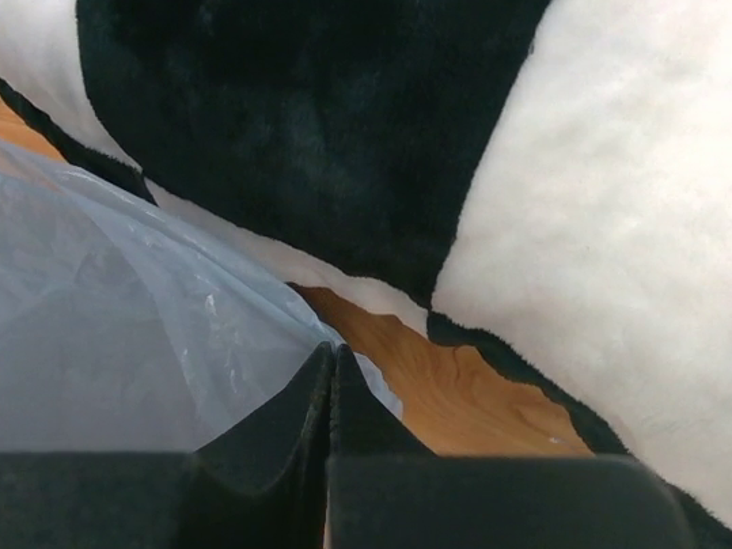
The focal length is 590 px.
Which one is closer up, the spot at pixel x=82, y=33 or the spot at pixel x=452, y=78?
The spot at pixel x=452, y=78 is in front.
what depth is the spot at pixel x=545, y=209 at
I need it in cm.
Looks like 15.3 centimeters.
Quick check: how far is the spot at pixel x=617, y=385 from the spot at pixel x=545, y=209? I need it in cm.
Straight line: 5.8 centimeters.
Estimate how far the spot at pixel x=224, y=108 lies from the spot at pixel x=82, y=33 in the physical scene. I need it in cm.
It comes to 6.5 centimeters.
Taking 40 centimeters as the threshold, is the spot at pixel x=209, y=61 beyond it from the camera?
nope
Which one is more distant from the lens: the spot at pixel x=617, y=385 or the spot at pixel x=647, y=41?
The farther one is the spot at pixel x=617, y=385.
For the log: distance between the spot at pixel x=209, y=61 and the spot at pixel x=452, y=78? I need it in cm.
It's about 7.6 centimeters.
